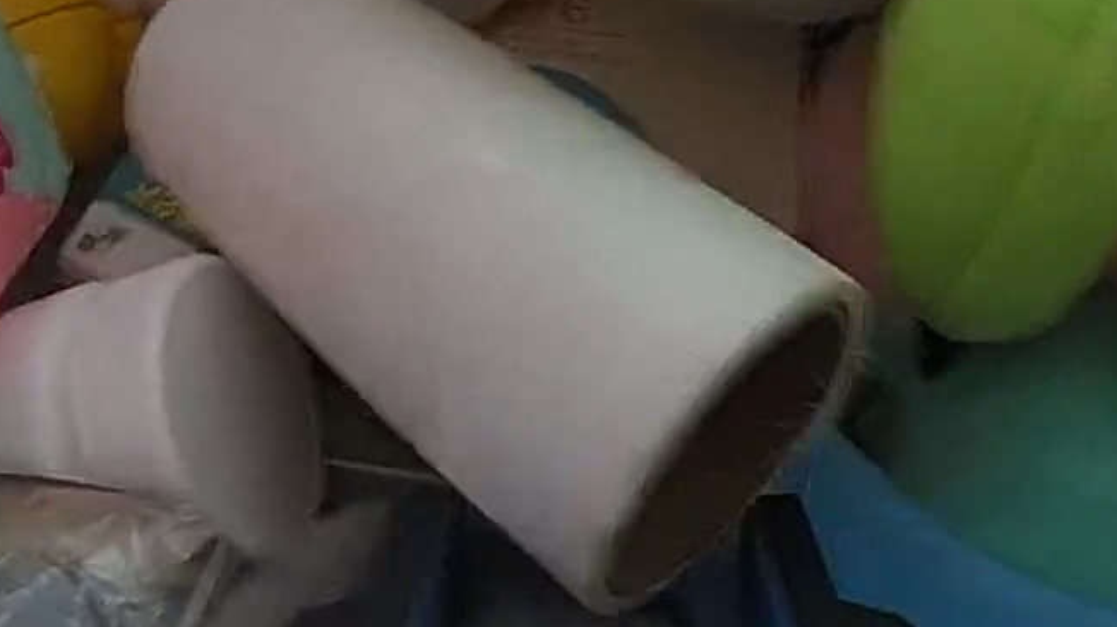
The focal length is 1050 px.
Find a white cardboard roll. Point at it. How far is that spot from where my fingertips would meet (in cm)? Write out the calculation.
Where the fingertips would meet: pixel (586, 527), depth ~ 13.1 cm
White cardboard roll: pixel (490, 264), depth ~ 10.6 cm
Forward = object depth - fingertip depth = 10.6 - 13.1 = -2.5 cm
Right of the fingertips ~ -1.0 cm
Down from the fingertips ~ -3.4 cm
Total distance = sqrt(forward**2 + right**2 + down**2) = sqrt((-2.5)**2 + (-1.0)**2 + (-3.4)**2) = 4.3 cm
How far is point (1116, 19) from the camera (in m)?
0.108
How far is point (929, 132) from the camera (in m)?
0.123
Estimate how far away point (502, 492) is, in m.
0.103
